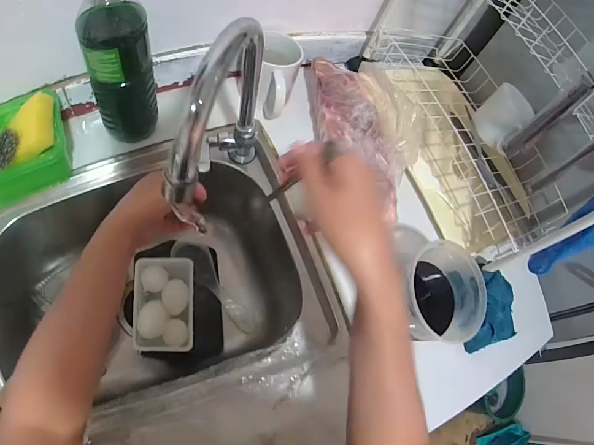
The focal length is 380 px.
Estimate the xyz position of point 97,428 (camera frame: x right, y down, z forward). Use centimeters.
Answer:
(-21.3, 22.7, 32.6)

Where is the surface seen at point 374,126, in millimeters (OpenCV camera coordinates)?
(115, -138, 519)

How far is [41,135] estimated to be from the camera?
35.4 cm

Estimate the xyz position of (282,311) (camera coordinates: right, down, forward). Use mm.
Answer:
(-23, 146, 607)

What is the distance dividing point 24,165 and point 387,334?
0.42 m

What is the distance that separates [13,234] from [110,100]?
244mm

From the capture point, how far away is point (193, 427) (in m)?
0.36

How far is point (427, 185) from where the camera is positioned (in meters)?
0.57

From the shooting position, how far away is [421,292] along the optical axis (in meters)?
0.53

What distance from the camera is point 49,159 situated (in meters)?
0.36

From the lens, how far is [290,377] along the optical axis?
41.3 cm

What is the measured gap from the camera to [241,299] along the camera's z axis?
60.0 cm

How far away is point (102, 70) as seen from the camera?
33.7cm

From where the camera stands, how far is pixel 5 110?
14.41 inches
